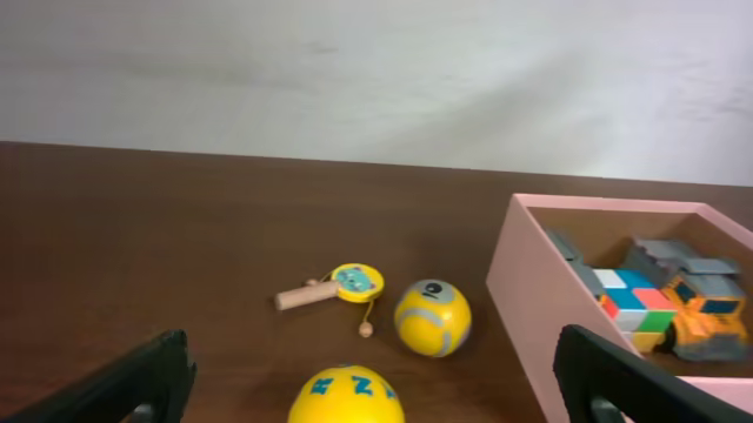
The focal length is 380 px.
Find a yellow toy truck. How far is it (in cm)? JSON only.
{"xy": [697, 280], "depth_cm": 29.5}
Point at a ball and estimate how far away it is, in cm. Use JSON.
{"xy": [432, 311], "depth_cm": 27.5}
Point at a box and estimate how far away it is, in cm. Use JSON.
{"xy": [542, 299], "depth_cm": 27.8}
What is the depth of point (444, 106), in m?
0.59
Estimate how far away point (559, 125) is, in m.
0.61
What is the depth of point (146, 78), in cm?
55.1
